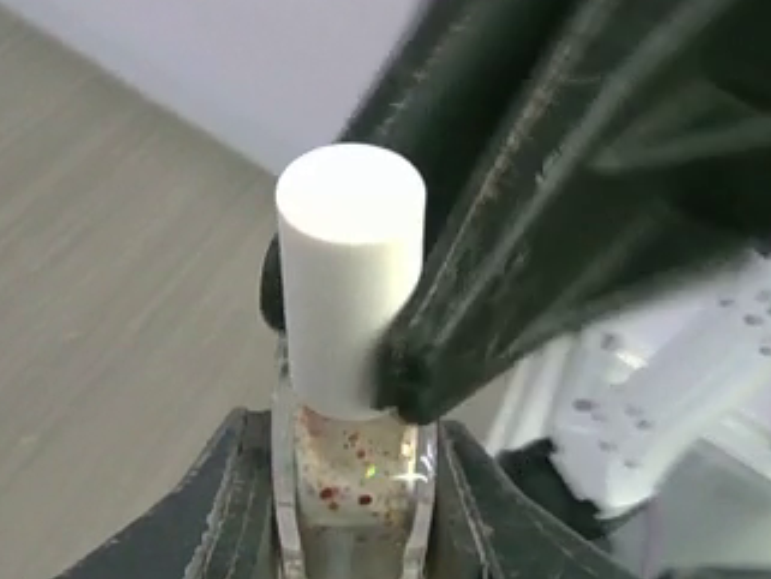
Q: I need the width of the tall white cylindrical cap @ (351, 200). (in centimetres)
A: 1.4 centimetres.
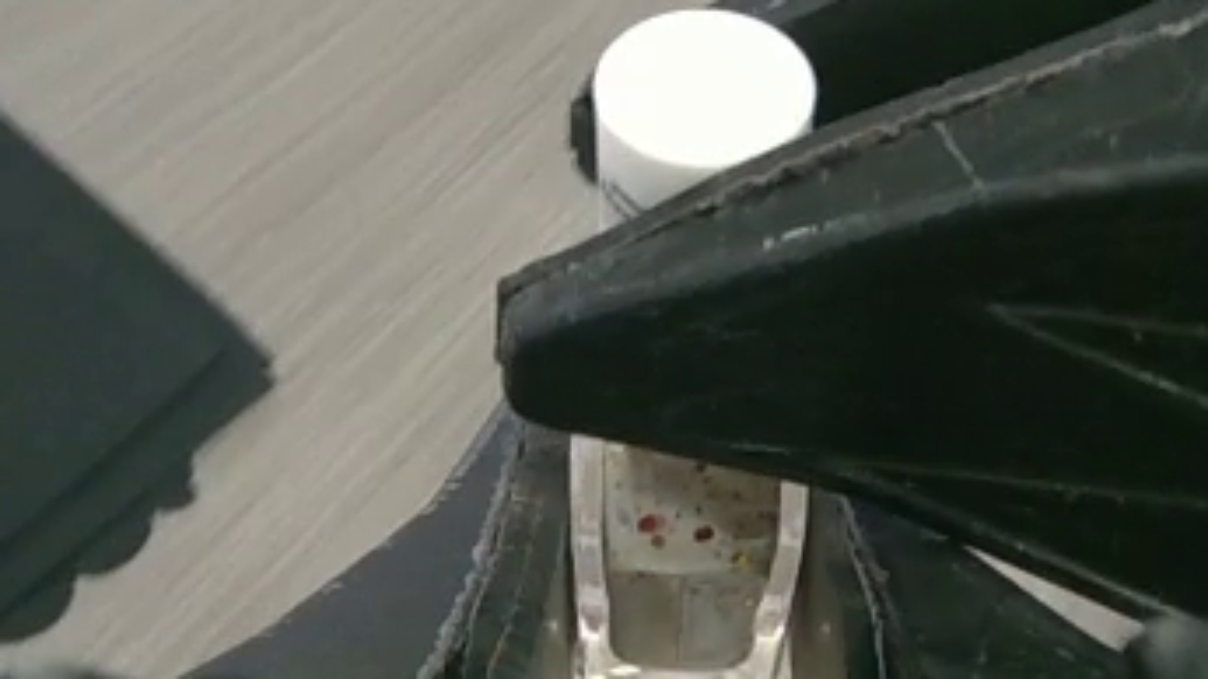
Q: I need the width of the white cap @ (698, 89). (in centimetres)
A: 1.6 centimetres.
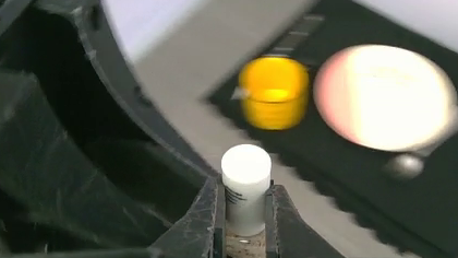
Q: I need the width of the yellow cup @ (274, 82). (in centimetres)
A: 9.8 centimetres.
